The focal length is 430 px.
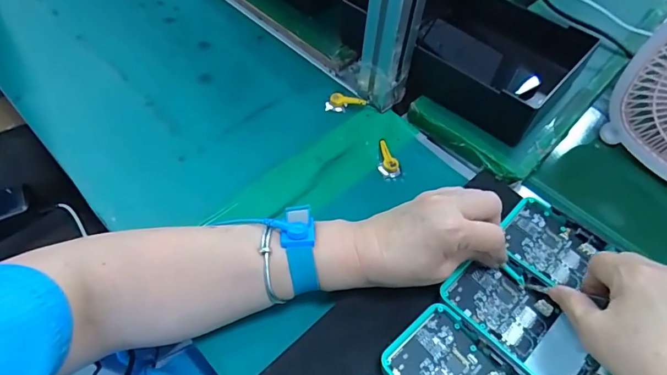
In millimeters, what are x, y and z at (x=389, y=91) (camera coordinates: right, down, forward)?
(62, -107, 482)

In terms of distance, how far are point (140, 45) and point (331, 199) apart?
32.9cm

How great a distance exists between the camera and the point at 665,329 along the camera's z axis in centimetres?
25.8

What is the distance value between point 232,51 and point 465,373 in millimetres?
454

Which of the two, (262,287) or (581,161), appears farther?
(581,161)

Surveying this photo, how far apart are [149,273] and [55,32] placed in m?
0.426

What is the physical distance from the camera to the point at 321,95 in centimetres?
51.6

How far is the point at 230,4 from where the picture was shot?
0.615 meters

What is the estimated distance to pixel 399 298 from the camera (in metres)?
0.365

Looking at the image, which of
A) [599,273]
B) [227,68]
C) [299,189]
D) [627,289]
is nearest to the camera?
[627,289]

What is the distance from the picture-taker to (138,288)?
314 mm

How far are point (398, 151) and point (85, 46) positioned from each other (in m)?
0.419

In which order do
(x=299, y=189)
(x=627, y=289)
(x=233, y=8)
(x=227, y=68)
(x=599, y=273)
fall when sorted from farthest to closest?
1. (x=233, y=8)
2. (x=227, y=68)
3. (x=299, y=189)
4. (x=599, y=273)
5. (x=627, y=289)

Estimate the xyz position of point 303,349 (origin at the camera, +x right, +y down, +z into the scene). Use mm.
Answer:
(-24, 129, 345)

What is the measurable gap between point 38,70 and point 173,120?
21.2 centimetres

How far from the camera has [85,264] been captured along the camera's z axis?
30.2 cm

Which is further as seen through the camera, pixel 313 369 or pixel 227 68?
pixel 227 68

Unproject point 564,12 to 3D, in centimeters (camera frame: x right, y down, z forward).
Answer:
(34.2, -25.9, 64.1)

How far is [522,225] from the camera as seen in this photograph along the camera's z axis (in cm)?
40.8

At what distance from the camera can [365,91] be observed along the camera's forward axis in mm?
509

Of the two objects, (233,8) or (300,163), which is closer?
(300,163)

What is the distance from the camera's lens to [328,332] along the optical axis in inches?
13.92

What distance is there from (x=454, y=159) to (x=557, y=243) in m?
0.142
